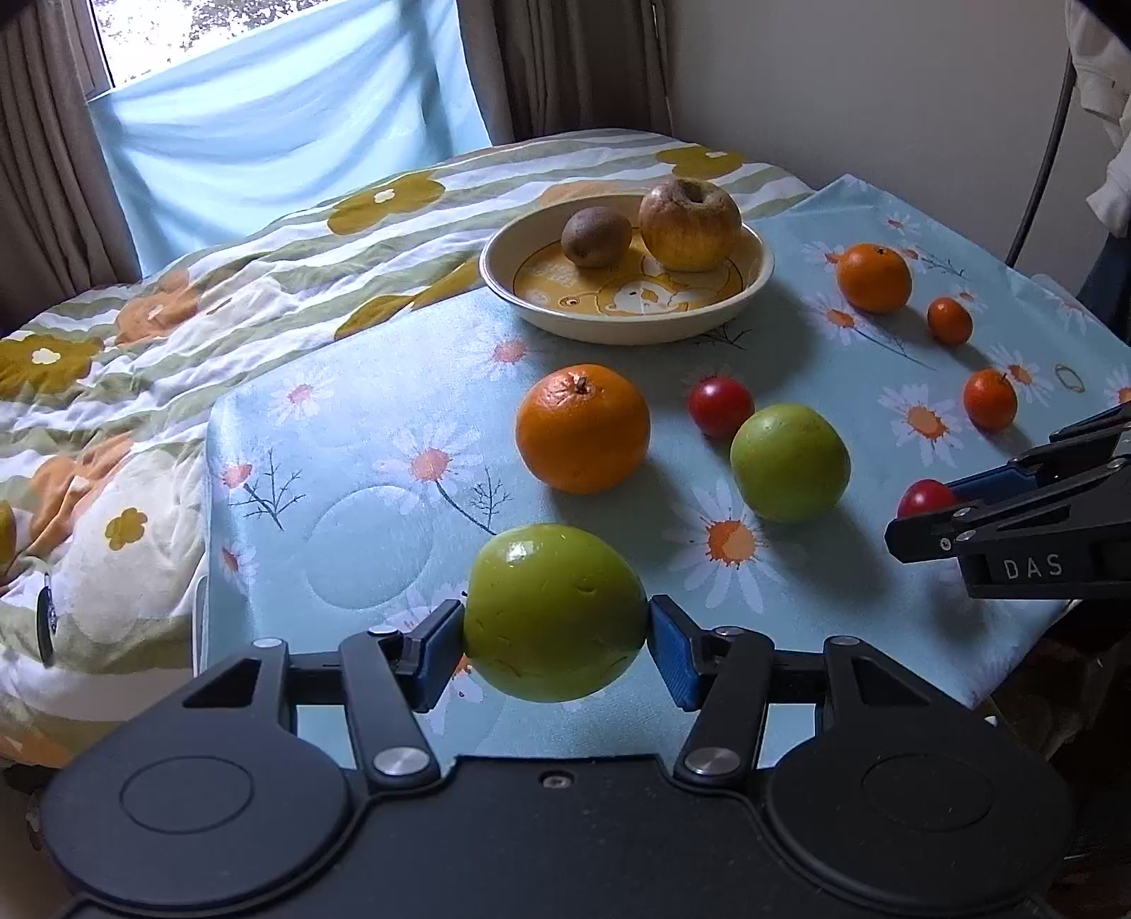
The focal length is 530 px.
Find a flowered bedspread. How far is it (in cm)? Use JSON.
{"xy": [142, 319], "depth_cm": 87.5}
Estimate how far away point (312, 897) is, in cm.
3.7
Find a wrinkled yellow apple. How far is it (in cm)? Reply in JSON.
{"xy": [690, 223], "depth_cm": 30.5}
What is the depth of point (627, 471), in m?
0.237
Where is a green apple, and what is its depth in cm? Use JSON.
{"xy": [555, 612], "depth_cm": 12.6}
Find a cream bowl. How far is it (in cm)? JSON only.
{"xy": [753, 287], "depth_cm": 28.3}
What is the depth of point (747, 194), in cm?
81.7
